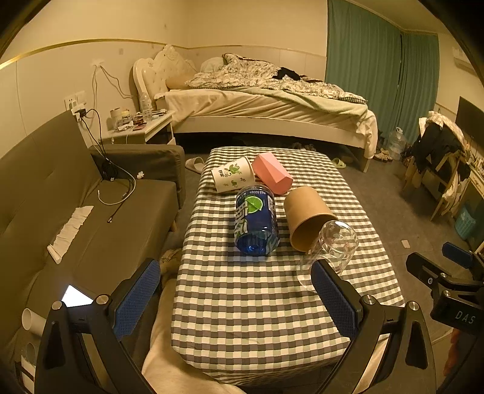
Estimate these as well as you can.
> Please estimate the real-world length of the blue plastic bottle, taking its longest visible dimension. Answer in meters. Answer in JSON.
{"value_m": 0.117}
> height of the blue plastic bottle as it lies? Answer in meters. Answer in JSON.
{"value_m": 0.065}
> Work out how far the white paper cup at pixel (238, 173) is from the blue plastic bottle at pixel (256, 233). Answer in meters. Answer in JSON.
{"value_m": 0.155}
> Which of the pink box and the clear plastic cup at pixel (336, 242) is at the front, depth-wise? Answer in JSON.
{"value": "clear plastic cup"}
